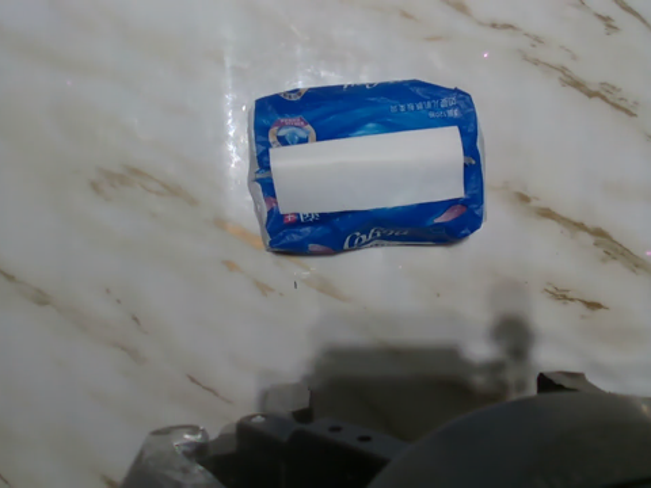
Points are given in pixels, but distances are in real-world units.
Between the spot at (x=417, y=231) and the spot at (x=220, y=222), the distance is 13.5 cm.
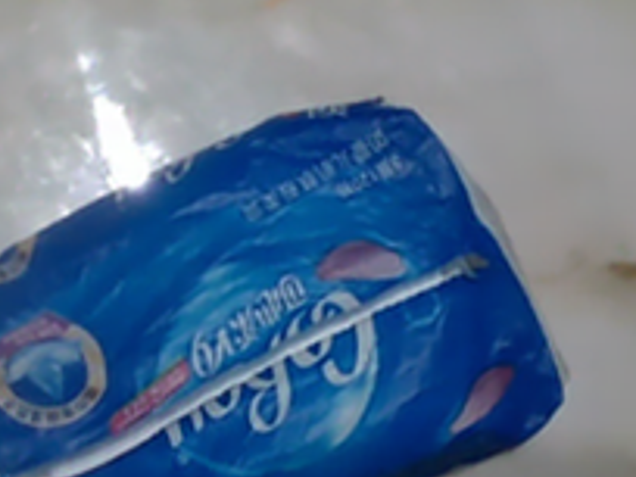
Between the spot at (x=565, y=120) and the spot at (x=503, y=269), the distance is 6.9 cm.
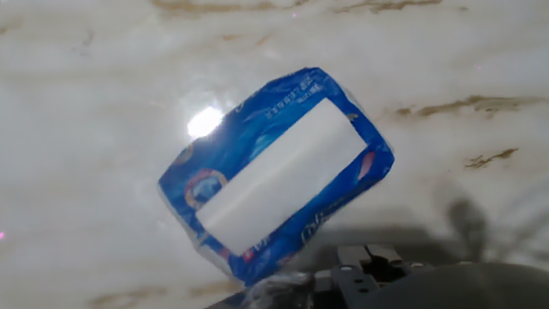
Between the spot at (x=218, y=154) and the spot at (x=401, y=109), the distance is 15.0 cm.
